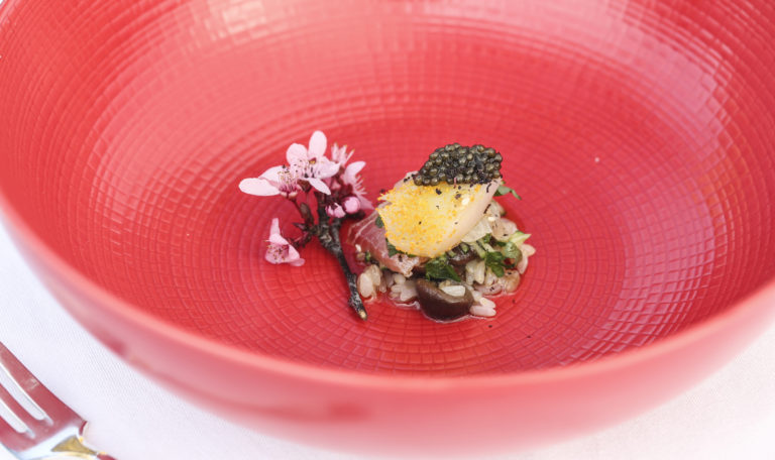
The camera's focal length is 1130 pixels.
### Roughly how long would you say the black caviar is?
It measures roughly 0.029 m.

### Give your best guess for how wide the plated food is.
0.059 m wide.

